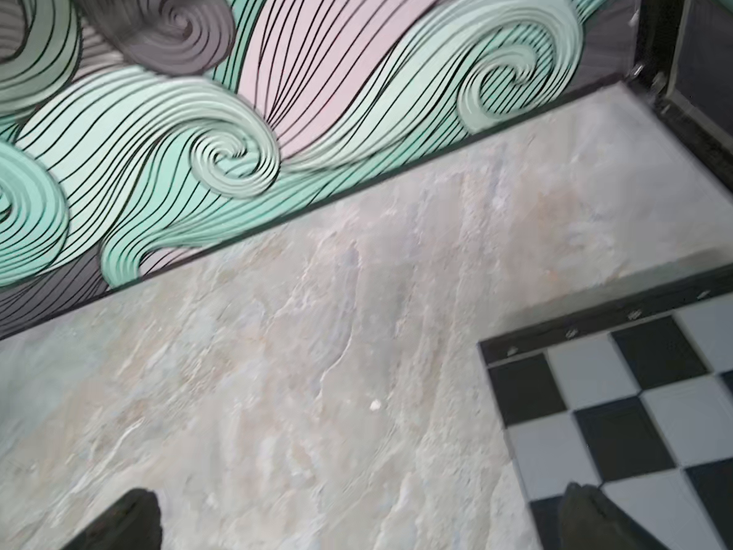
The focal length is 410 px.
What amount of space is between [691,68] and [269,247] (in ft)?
1.46

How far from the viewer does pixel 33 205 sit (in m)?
0.51

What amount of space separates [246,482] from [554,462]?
0.24 metres

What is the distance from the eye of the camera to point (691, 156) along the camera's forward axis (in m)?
0.38

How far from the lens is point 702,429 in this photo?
9.36 inches

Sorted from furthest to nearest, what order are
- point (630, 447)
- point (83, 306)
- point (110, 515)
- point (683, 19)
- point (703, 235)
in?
1. point (83, 306)
2. point (683, 19)
3. point (703, 235)
4. point (630, 447)
5. point (110, 515)

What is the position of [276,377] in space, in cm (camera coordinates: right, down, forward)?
(-8.8, 9.3, 40.3)

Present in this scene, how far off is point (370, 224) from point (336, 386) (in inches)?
7.09

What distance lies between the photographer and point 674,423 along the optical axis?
0.798 ft

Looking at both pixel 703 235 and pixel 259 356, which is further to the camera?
pixel 259 356

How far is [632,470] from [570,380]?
0.06 meters

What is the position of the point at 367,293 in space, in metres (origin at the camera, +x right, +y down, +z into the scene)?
(0.001, 0.017, 0.421)

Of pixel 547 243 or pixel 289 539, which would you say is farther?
pixel 547 243

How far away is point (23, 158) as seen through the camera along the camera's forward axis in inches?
18.32

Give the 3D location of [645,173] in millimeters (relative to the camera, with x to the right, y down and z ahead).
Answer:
(253, -86, 388)

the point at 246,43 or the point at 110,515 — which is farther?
the point at 246,43

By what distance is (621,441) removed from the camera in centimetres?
24.7

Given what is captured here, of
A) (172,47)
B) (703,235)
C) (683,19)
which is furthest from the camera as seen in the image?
(172,47)

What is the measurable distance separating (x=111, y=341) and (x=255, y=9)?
0.41 metres

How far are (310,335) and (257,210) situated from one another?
22.7cm

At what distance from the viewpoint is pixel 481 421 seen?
1.033ft

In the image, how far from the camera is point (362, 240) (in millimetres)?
462

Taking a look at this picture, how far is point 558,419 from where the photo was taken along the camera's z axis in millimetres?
263
